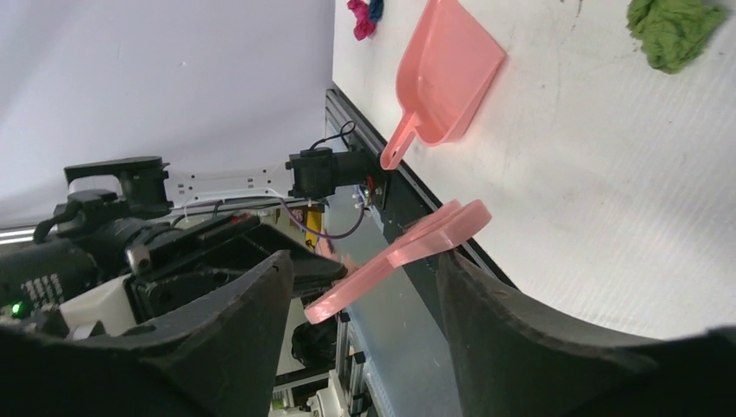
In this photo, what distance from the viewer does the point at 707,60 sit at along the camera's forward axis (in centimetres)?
19.3

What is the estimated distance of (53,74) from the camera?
0.70 m

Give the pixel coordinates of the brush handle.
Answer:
(408, 251)

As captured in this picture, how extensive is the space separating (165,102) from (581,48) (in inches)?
31.47

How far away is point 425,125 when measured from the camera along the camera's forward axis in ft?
1.45

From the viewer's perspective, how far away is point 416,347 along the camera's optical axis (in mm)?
599

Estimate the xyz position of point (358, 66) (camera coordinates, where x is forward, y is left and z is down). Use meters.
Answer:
(0.682, 0.019, -0.265)

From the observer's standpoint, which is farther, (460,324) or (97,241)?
(97,241)

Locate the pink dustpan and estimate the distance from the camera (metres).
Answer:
(443, 78), 0.423 metres

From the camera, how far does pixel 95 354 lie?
0.143ft

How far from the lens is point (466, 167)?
0.41 meters

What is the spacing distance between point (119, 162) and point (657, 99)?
2.057 feet

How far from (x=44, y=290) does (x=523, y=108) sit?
377 mm

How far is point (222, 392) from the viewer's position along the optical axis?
0.07 meters

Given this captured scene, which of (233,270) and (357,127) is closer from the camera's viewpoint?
(233,270)

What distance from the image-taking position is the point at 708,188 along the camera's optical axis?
19.9 centimetres

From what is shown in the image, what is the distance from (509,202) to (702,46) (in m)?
0.18

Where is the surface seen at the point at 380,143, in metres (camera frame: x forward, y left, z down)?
(0.630, -0.020, -0.114)

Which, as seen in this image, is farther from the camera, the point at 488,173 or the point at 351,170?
the point at 351,170
